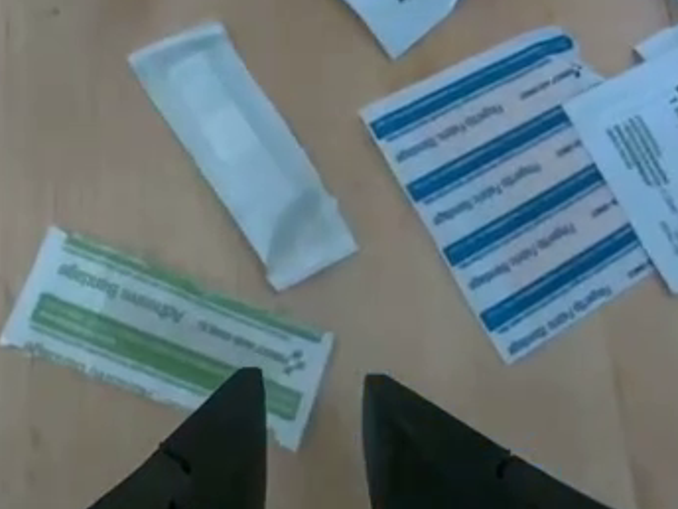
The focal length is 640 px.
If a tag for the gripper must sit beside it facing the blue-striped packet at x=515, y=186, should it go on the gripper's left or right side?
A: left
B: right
B
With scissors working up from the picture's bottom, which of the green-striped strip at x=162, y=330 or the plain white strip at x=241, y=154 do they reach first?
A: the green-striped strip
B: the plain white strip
A
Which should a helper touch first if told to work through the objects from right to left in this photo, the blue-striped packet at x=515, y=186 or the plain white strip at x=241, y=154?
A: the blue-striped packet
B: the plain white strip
A
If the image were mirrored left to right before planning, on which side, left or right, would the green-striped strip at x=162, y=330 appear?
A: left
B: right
B
